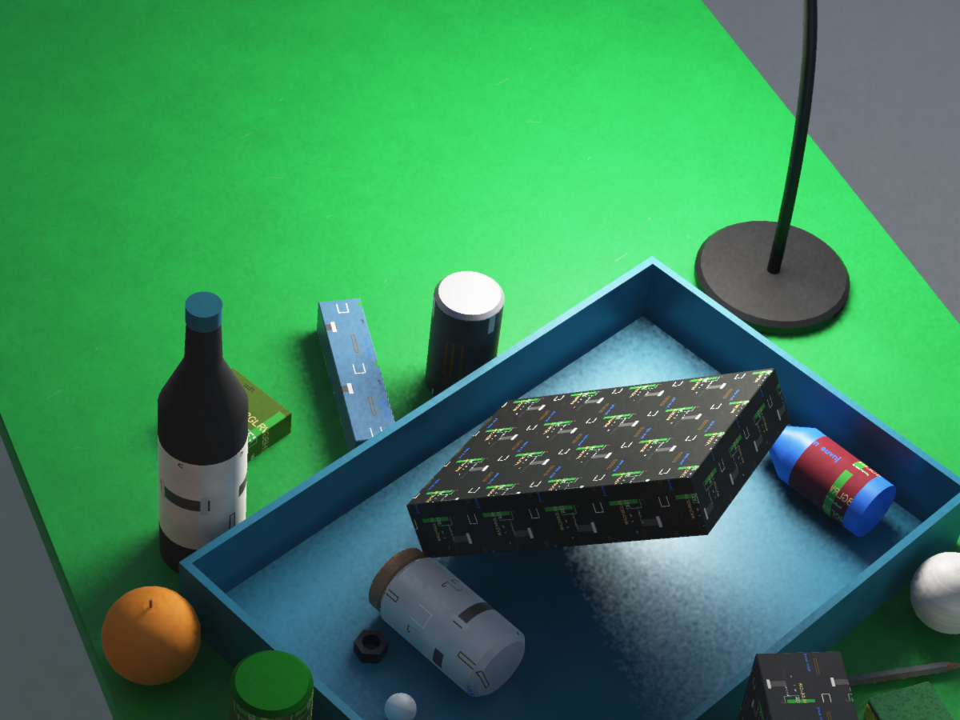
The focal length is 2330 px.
### Could you estimate how far the ball at x=400, y=707 is from the camera?
a) 0.23 m
b) 1.94 m
c) 0.95 m
d) 0.47 m
b

### Pixel x=429, y=599 — depth?
a) 1.97 m
b) 4.19 m
c) 8.90 m
d) 18.90 m
a

### Can you tell how far the pencil at x=902, y=673 is from the camera?
a) 1.16 m
b) 2.04 m
b

### I want to know how far pixel x=299, y=553 is from the camera.
a) 2.08 m
b) 3.98 m
a

### What's the camera depth reading for the box at x=353, y=370?
a) 2.20 m
b) 4.62 m
a

### What's the range from the camera to pixel x=514, y=646?
a) 1.96 m
b) 0.94 m
c) 4.10 m
a

### Could you estimate how far pixel x=438, y=354 is from the camera?
a) 2.19 m
b) 3.79 m
a

### What's the length of the vector from the ball at x=400, y=707 to the pencil at x=902, y=673?
a) 0.77 m
b) 2.32 m
c) 1.34 m
d) 0.45 m
d

